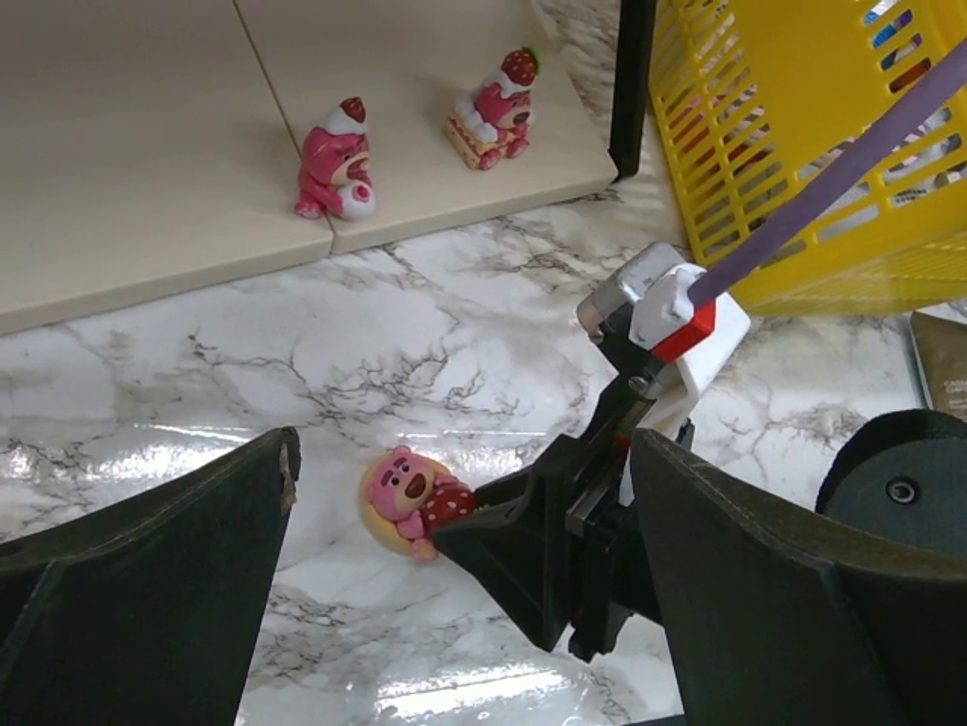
the small red-pink toy at <334, 173> grasp width:
35 millimeters
the small red-pink toy at <334, 173> measured length:
52 millimeters
range the small red-pink toy at <334, 173> to the yellow basket at <763, 83>:
305 millimeters
